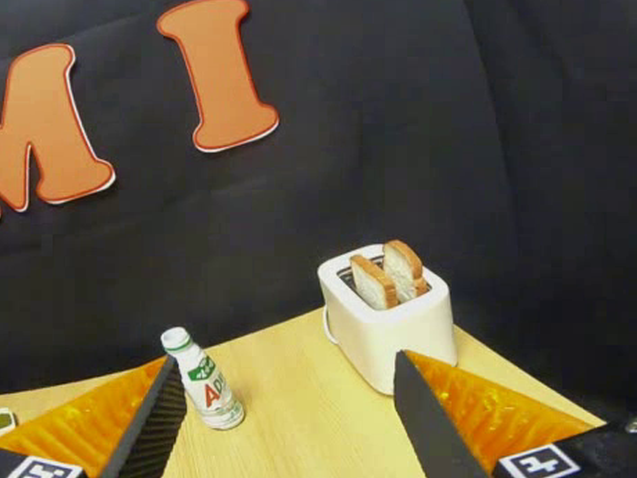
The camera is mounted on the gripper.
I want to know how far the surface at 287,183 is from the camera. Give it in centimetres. 82.8 centimetres.
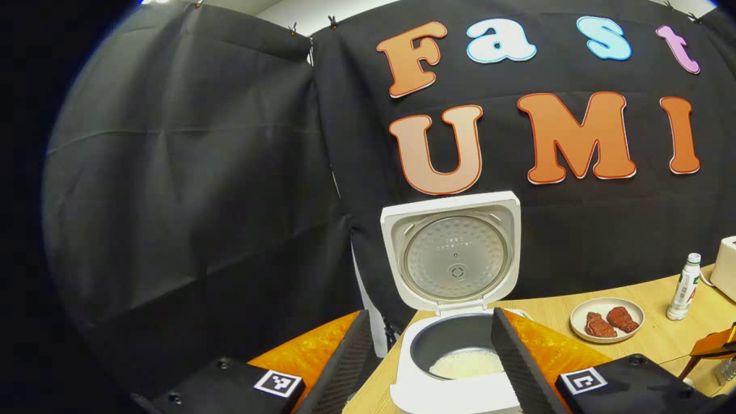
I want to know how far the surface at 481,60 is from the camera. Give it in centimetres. 64.4 centimetres.
